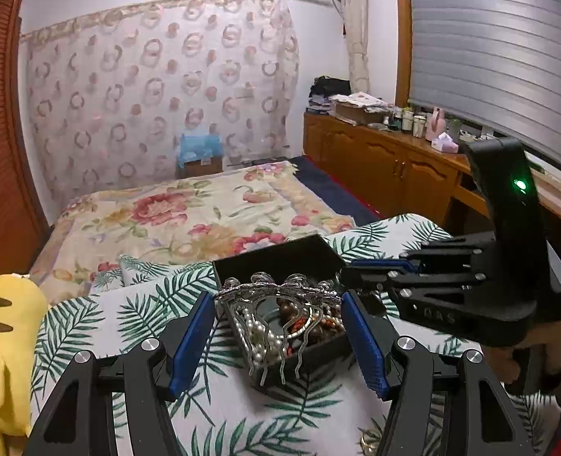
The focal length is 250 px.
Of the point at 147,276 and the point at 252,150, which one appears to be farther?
the point at 252,150

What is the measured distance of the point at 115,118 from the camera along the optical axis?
1.447m

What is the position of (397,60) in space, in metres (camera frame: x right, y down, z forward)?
(0.918, -1.319, 1.460)

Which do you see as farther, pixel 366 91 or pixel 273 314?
pixel 366 91

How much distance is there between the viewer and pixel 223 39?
150.5 centimetres

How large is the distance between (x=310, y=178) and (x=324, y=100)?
3.459 feet

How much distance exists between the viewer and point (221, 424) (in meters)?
0.157

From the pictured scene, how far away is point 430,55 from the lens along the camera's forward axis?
1.252m

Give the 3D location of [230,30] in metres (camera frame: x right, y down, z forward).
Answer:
(-0.392, -1.562, 1.482)

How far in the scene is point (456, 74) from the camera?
1.135 metres

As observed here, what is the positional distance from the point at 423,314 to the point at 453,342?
0.606 feet

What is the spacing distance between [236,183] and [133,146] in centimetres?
108.1

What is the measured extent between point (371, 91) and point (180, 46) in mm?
1613

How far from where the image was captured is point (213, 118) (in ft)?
6.034

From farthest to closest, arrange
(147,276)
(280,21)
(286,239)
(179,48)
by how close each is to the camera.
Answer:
1. (280,21)
2. (179,48)
3. (286,239)
4. (147,276)

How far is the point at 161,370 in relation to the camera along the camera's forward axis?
0.064m

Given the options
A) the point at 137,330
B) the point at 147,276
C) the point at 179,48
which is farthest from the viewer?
the point at 179,48

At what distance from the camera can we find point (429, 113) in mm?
1439

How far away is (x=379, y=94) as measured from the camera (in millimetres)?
1769

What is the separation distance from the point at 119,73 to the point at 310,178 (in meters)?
1.614

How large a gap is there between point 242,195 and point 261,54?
138.3cm

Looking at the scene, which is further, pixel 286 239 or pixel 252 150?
pixel 252 150

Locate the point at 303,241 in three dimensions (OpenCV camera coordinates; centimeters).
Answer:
(2.7, 1.6, 28.5)
